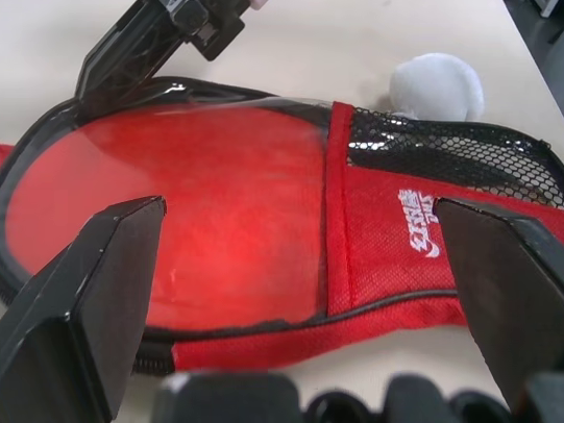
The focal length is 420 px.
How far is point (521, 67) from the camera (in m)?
0.356
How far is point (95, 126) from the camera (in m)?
0.224
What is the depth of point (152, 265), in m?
0.095
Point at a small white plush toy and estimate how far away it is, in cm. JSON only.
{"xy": [436, 86], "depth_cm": 25.5}
